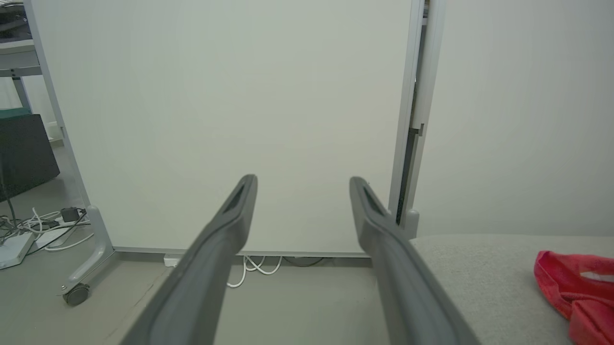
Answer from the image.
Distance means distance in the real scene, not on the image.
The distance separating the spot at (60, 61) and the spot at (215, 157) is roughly 48.7 centimeters.
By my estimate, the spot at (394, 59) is 56.2 centimeters from the camera.
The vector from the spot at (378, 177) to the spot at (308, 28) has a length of 42.8 centimeters.
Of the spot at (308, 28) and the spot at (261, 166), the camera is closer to the spot at (308, 28).
